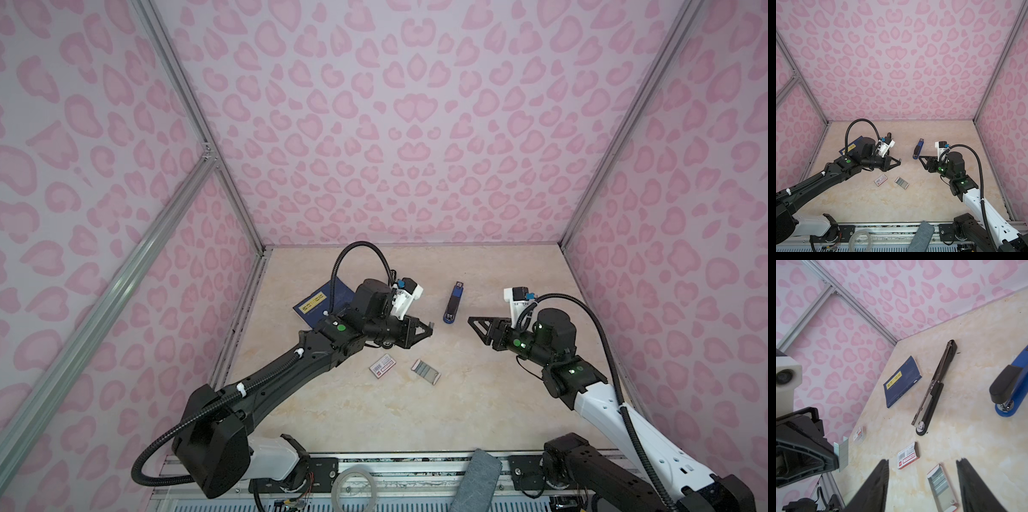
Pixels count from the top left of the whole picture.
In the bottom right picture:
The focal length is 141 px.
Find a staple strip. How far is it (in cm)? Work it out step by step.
Position in the image: (841, 454)
Endpoints: (841, 442), (841, 471)
Span in pixels = 471 − 442 = 29 px
Real span ≈ 3.2 cm
Depth = focal length × real span ÷ span in pixels = 141 × 3.2 ÷ 29 = 15.6 cm
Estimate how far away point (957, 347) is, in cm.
45.9
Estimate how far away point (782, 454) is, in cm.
15.9
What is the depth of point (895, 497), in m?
0.345
